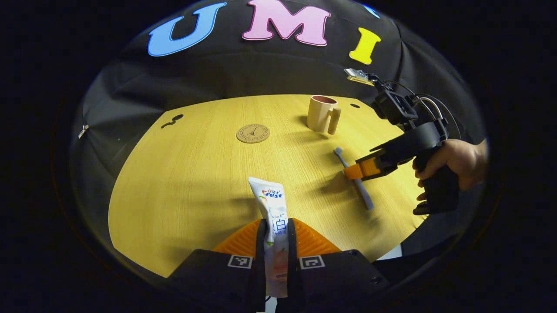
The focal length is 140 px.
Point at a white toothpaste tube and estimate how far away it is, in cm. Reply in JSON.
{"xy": [273, 217], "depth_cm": 12.8}
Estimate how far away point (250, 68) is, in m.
0.437
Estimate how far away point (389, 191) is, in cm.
23.2
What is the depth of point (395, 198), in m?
0.218
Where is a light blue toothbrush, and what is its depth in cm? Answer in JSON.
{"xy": [364, 194], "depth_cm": 22.5}
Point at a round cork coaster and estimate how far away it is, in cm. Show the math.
Pixel: (253, 133)
Edges: (236, 133), (269, 133)
Apparent span = 269 - 236 = 33 px
True span ≈ 9.0 cm
Depth = focal length × true span / apparent span = 140 × 9.0 / 33 = 38.2 cm
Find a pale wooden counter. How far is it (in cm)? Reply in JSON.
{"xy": [182, 174], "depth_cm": 25.3}
